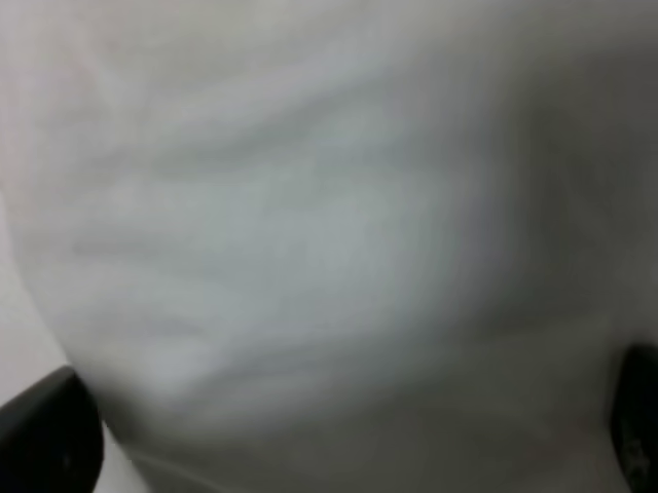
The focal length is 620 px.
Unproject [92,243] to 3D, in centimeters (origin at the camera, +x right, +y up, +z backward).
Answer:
(-5.0, 0.0, -13.4)

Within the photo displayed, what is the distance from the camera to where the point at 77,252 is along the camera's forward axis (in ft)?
0.441

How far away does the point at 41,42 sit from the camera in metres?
0.131

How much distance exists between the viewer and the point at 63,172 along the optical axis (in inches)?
5.28

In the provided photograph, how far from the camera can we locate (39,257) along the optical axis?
136mm

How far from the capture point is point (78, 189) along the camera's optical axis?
0.134 meters

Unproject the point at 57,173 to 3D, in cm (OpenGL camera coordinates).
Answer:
(-5.8, 1.5, -13.4)

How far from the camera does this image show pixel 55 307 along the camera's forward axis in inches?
5.38

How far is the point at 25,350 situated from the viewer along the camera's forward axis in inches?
5.61

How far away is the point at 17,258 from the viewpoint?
0.447 feet

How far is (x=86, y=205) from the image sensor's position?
134mm
